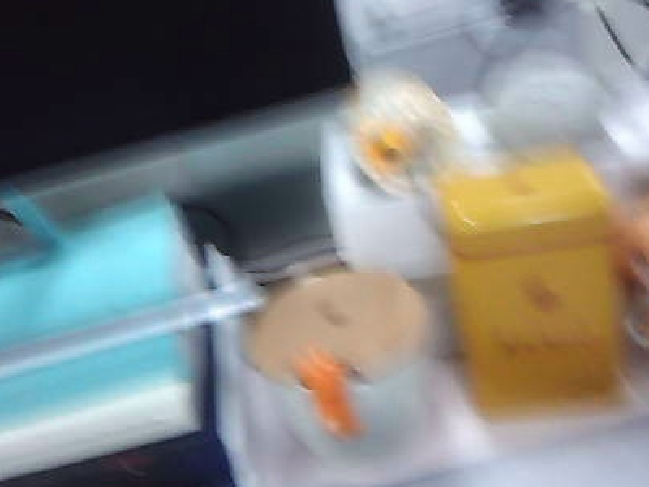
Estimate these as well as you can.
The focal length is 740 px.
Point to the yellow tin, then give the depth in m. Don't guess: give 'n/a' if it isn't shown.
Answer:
(529, 281), 0.40 m
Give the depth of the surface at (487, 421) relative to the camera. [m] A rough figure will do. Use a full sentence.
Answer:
The camera is separated from the surface at (487, 421) by 0.45 m.
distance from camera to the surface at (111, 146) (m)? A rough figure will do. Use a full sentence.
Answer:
The camera is separated from the surface at (111, 146) by 0.41 m.
